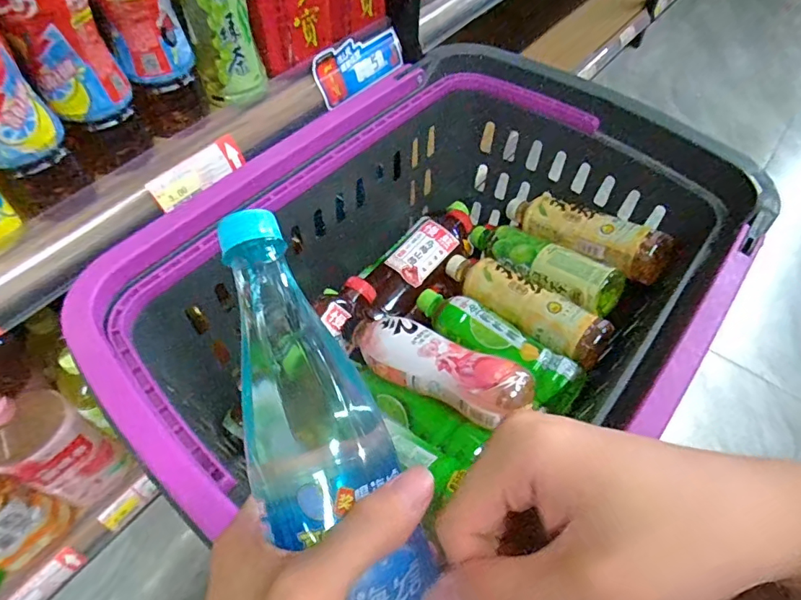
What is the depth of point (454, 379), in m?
0.459
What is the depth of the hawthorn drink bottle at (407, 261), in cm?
64.6
